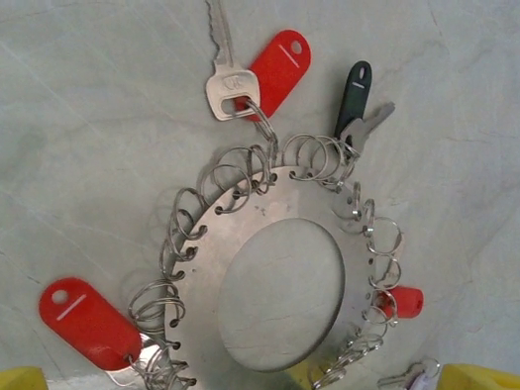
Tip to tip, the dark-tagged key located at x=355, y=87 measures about three centimetres.
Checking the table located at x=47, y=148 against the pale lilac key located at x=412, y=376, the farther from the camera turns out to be the pale lilac key.
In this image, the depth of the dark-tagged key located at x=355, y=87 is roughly twenty centimetres.
